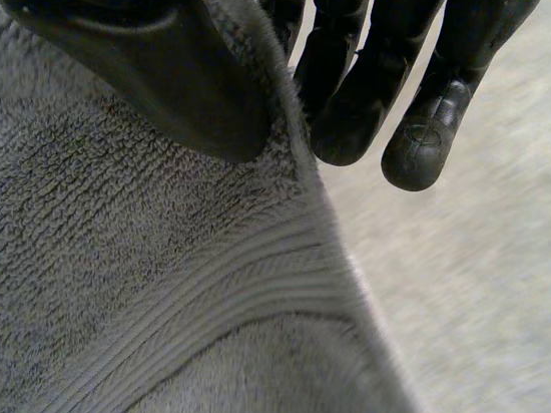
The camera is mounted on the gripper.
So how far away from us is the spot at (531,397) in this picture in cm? 59.3 cm
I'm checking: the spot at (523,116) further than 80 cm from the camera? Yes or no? no
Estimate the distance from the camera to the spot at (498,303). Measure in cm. 61.3 cm
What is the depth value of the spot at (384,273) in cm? 68.2 cm
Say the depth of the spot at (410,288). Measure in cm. 66.5 cm
